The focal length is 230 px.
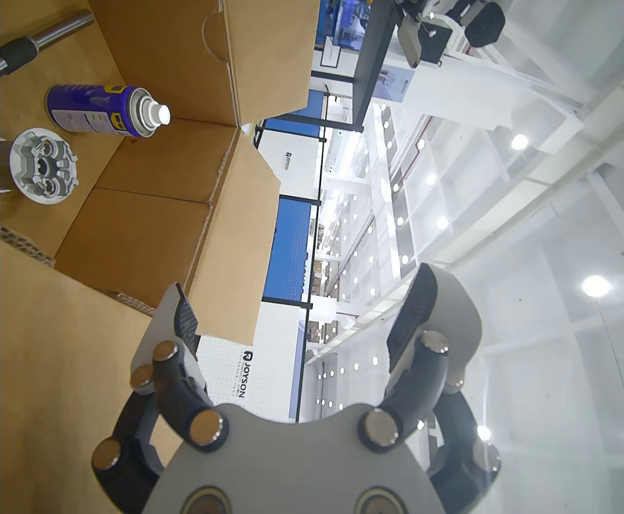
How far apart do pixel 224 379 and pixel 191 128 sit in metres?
2.14

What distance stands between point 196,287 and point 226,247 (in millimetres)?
68

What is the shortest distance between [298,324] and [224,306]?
2110mm

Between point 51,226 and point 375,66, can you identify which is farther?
point 375,66

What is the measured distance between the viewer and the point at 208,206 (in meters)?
0.29

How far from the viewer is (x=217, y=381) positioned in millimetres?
2009

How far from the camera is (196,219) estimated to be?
282 millimetres

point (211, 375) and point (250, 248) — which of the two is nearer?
point (250, 248)

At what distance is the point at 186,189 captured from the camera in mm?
298

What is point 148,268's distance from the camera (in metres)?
0.25

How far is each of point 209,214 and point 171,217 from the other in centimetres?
4.3

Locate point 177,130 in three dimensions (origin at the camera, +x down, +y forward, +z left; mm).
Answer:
(-190, 336, 182)

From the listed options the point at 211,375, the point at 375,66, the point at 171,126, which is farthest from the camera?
the point at 211,375

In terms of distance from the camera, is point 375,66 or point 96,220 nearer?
point 96,220

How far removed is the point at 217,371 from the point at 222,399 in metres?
0.23

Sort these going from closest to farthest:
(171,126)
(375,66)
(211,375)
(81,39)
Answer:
1. (81,39)
2. (171,126)
3. (375,66)
4. (211,375)

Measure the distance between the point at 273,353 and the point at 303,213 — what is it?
1.65 meters

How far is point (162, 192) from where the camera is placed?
290 millimetres

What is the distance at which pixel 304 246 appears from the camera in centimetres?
272.4

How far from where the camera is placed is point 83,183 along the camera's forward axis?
0.27m

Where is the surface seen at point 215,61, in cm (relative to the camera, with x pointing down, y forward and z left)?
(-24.8, 27.7, 10.6)

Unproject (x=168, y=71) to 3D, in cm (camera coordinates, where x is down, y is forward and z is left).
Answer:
(-24.7, 28.8, 17.2)

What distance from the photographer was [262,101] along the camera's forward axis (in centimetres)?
34.4
